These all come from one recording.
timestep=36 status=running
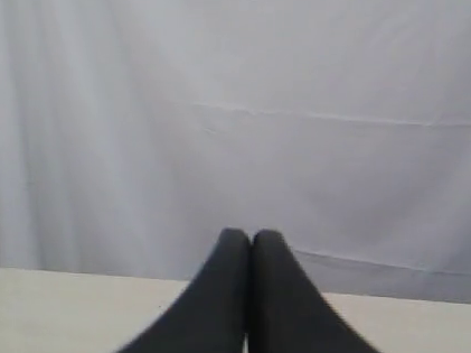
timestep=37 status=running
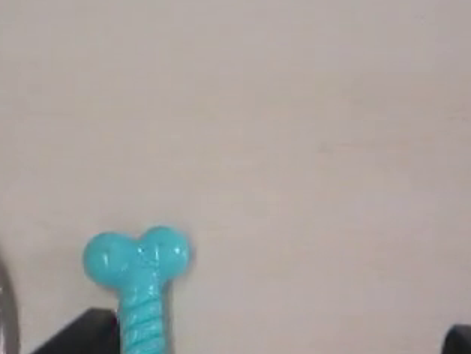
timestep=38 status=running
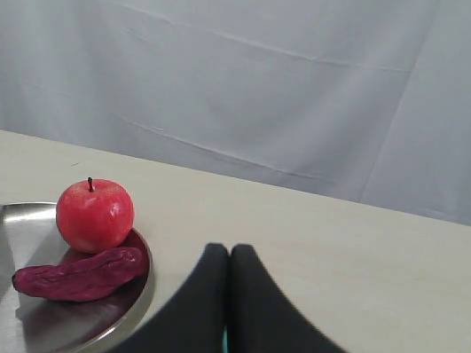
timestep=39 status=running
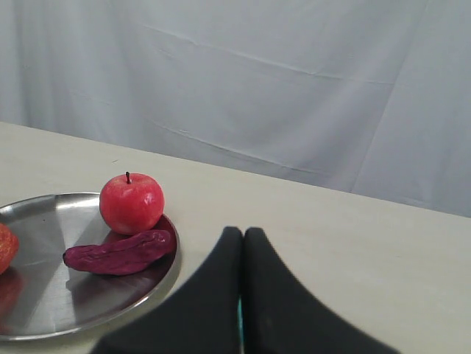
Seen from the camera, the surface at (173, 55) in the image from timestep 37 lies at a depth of 509 mm.
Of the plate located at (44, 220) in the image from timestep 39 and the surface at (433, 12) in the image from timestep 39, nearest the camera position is the plate located at (44, 220) in the image from timestep 39.
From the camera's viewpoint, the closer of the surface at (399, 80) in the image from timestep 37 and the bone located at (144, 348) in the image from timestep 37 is the bone located at (144, 348) in the image from timestep 37.
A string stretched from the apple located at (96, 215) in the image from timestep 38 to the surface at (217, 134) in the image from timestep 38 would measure 630 mm.
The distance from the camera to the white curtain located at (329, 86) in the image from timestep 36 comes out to 1002 mm.
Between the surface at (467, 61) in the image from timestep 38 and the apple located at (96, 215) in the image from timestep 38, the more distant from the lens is the surface at (467, 61) in the image from timestep 38.
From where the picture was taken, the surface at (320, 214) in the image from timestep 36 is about 1067 mm away.
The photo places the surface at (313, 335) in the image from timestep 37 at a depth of 436 mm.
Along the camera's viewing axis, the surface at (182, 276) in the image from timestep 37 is 446 mm out.
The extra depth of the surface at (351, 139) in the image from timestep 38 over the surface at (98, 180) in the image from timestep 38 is 512 mm.
